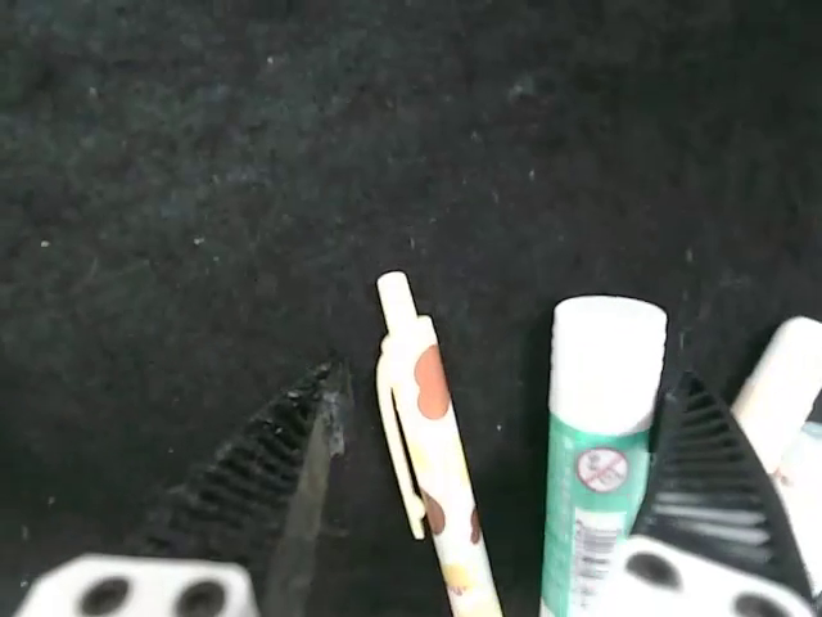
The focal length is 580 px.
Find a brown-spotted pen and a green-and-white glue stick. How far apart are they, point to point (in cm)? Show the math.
Brown-spotted pen: pixel (430, 477), depth ≈ 12.3 cm
Green-and-white glue stick: pixel (597, 438), depth ≈ 11.3 cm
Difference across the image ≈ 3.3 cm
Depth difference = 12.3 - 11.3 = 1.0 cm
Total distance = √(difference across the image² + depth difference²) = √(3.3² + 1.0²) = 3.4 cm
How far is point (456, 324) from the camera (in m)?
0.12
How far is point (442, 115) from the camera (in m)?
0.11
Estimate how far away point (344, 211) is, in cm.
11.2
